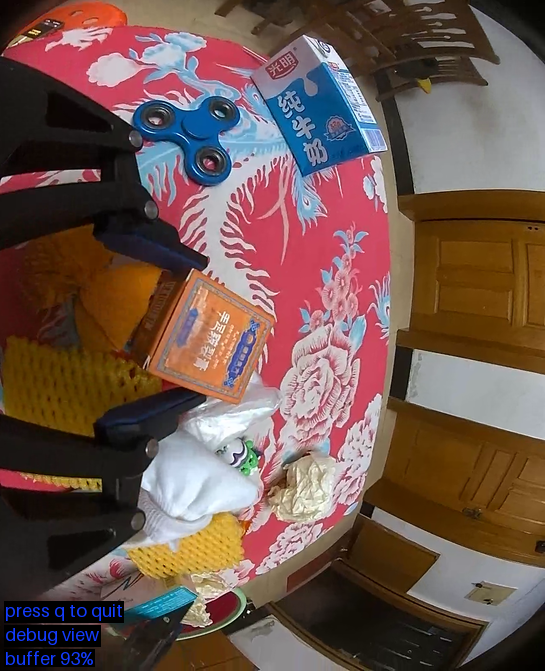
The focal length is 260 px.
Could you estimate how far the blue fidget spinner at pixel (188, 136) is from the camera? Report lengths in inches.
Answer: 4.4
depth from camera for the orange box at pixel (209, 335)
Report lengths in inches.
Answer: 4.0
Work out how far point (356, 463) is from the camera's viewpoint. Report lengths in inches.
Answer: 11.7
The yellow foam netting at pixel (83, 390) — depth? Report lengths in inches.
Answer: 3.7
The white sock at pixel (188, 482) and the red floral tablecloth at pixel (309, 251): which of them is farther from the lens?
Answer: red floral tablecloth
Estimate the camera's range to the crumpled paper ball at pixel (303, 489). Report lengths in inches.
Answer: 7.0
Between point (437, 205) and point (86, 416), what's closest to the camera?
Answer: point (86, 416)
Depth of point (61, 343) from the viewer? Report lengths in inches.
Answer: 3.9
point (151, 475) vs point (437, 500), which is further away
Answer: point (437, 500)
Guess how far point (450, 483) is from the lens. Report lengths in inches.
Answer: 52.1
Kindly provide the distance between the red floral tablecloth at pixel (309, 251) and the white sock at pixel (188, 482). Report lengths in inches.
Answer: 6.8
